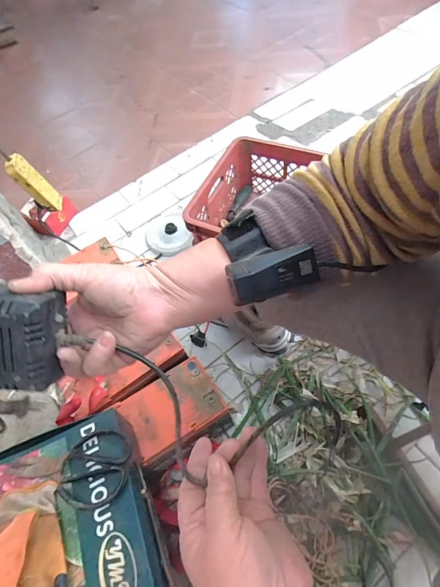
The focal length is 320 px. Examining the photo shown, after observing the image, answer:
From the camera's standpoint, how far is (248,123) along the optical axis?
46.11 inches

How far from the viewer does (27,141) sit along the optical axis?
1.25 m

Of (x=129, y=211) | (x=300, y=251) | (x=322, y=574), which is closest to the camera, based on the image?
(x=300, y=251)

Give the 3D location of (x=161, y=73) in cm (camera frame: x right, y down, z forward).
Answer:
(-24.3, -91.7, 140.1)

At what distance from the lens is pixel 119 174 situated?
3.795 ft

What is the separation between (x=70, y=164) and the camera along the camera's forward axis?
1188 millimetres

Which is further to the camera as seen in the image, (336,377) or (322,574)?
(336,377)

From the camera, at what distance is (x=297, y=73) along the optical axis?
1.31 m

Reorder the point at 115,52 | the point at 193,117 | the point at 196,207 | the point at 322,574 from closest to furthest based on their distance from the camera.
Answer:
the point at 322,574 < the point at 196,207 < the point at 193,117 < the point at 115,52

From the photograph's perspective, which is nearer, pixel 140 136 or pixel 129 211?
pixel 129 211

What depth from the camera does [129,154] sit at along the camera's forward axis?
1.19 m

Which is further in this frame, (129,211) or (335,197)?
(129,211)

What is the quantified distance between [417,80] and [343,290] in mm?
1329

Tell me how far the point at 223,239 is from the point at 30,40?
2.00 m

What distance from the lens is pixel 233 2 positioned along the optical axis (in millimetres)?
1542

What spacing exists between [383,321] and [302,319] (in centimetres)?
8.7

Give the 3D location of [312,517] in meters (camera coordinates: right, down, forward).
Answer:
(0.168, 0.407, 0.570)

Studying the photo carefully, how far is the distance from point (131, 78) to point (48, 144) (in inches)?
16.34

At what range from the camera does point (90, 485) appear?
428 millimetres

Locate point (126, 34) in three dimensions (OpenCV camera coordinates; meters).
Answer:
(-0.393, -1.100, 1.436)

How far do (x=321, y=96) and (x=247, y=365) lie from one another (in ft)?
3.34

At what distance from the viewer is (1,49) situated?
1605 mm

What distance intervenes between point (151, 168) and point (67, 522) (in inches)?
40.60
